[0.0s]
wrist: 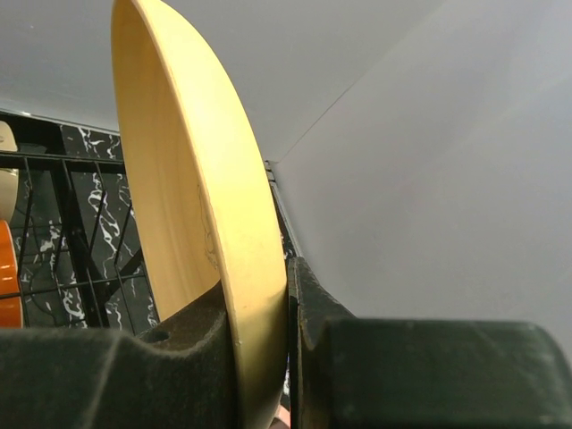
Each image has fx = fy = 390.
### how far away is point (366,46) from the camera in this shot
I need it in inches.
28.1 inches.

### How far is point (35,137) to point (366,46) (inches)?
22.0 inches.

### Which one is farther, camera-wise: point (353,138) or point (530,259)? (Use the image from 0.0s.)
Point (353,138).

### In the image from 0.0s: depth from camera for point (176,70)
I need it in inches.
3.9 inches.

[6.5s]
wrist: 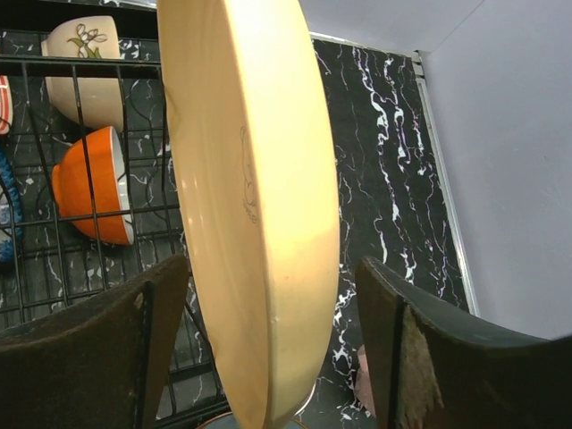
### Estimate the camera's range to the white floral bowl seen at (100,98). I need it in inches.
14.7 inches.

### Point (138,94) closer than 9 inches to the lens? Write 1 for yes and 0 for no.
0

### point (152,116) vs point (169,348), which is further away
Point (152,116).

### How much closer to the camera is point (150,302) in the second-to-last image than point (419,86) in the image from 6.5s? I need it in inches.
8.2 inches.

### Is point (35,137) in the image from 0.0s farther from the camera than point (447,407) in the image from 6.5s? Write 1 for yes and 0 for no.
1

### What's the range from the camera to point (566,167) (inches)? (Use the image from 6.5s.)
20.7 inches.

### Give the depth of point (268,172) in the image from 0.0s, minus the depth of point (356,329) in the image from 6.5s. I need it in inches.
15.5 inches.

